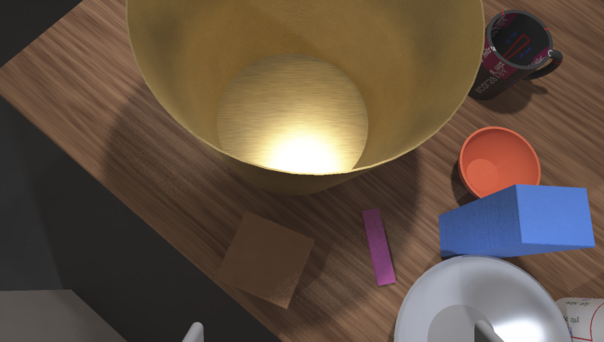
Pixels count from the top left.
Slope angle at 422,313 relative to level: 37°
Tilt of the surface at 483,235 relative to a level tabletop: 90°
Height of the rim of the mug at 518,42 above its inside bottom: 80 mm
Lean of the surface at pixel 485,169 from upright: 90°
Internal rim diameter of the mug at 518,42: 65 mm
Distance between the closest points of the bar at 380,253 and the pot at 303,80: 41 mm
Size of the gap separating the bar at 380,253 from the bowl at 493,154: 95 mm
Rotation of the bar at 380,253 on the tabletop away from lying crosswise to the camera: 79°
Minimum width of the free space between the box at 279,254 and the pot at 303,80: 27 mm
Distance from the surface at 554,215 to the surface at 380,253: 178 mm
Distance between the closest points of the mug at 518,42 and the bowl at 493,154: 50 mm
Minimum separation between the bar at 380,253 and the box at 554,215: 58 mm
